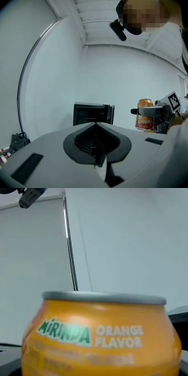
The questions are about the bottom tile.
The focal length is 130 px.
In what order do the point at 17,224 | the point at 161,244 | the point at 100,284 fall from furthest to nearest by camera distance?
the point at 17,224
the point at 161,244
the point at 100,284

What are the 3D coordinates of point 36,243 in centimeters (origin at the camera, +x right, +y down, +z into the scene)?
(-60.2, -40.4, 122.9)

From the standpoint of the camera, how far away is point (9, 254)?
1177 mm

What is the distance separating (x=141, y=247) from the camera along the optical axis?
42.27 inches

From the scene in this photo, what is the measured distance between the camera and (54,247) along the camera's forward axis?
1.233m

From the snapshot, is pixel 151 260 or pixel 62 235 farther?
pixel 62 235

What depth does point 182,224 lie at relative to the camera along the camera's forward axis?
101.2 cm

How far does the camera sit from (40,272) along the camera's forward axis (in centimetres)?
115.7

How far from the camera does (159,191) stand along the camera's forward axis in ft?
3.833

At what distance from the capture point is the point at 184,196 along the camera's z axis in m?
0.907

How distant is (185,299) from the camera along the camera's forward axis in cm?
96.4

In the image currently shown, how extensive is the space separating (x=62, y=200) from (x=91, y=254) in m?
0.961

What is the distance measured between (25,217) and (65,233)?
1.833 ft

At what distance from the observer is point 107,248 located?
41.22 inches

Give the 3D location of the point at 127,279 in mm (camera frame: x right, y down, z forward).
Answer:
(268, -17, 980)

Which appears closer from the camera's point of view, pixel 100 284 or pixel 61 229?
pixel 100 284

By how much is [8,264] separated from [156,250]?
4.771 feet

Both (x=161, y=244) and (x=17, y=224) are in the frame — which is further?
(x=17, y=224)

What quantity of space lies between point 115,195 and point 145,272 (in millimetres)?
930

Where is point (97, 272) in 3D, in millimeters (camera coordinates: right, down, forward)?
(29, -75, 982)

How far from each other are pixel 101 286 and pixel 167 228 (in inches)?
38.31

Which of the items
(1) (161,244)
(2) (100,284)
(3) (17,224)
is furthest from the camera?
(3) (17,224)

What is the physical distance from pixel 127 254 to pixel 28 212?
1272mm
